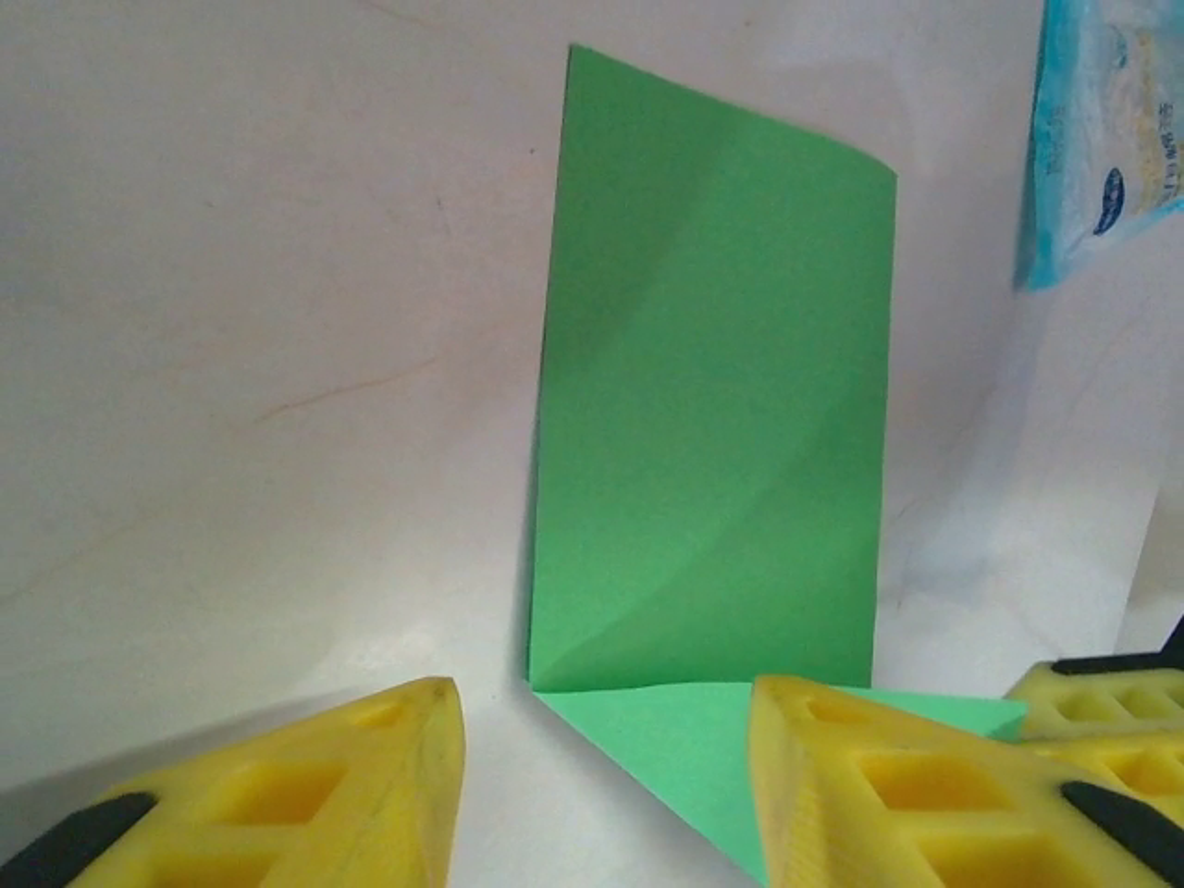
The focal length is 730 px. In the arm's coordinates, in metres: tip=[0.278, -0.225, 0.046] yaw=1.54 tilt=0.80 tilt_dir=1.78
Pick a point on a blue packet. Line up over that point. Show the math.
Blue packet: pixel (1112, 63)
Going straight down, the gripper lands at: (466, 628)
Error right in the picture ≈ 0.255 m
Error up in the picture ≈ 0.112 m
Picture right, in the arm's axes = (cos(yaw), sin(yaw)) = (cos(1.54), sin(1.54)) = (0.031, 1.000)
Picture up, in the arm's axes = (-sin(yaw), cos(yaw)) = (-1.000, 0.031)
Move = error right × picture right + error up × picture up = 0.255 × (0.031, 1.000) + 0.112 × (-1.000, 0.031) = (-0.104, 0.258) m
New position = tip + move = (0.278, -0.225) + (-0.104, 0.258) = (0.174, 0.033) m
Distance to move = √((-0.104)² + 0.258²) = 0.278 m
Lined up already (within 0.02 m)? 0.278 ≥ 0.02, so no
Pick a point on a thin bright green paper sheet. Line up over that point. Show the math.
Thin bright green paper sheet: pixel (713, 396)
Going straight down, the gripper lands at: (466, 628)
Error right in the picture ≈ 0.059 m
Error up in the picture ≈ 0.028 m
Picture right, in the arm's axes = (cos(yaw), sin(yaw)) = (cos(1.54), sin(1.54)) = (0.031, 1.000)
Picture up, in the arm's axes = (-sin(yaw), cos(yaw)) = (-1.000, 0.031)
Move = error right × picture right + error up × picture up = 0.059 × (0.031, 1.000) + 0.028 × (-1.000, 0.031) = (-0.026, 0.060) m
New position = tip + move = (0.278, -0.225) + (-0.026, 0.060) = (0.252, -0.165) m
Distance to move = √((-0.026)² + 0.060²) = 0.065 m
Lined up already (within 0.02 m)? 0.065 ≥ 0.02, so no
